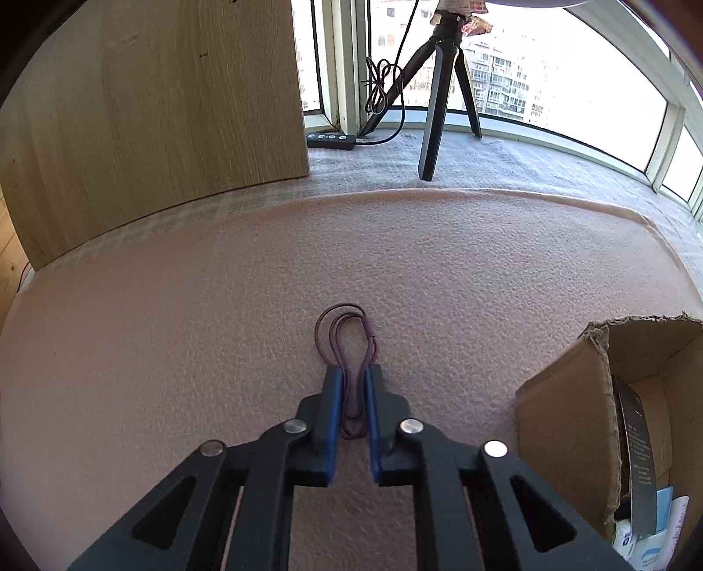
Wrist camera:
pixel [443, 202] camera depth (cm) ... 20.8
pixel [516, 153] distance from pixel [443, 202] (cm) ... 22.3
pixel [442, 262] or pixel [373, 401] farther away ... pixel [442, 262]
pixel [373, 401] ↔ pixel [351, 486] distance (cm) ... 4.4
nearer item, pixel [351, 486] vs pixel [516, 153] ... pixel [351, 486]
